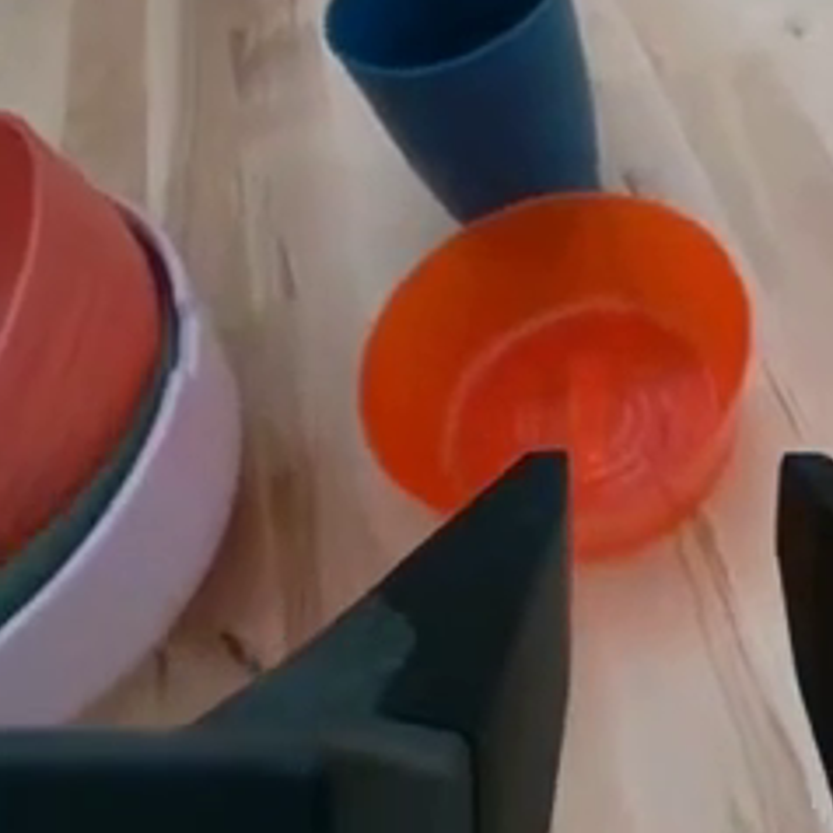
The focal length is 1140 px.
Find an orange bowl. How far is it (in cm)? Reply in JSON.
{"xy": [565, 330], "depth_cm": 38.9}
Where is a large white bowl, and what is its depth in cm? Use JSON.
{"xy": [50, 659], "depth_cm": 27.7}
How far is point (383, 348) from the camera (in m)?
0.352
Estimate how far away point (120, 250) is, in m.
0.303
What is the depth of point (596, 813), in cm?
29.3
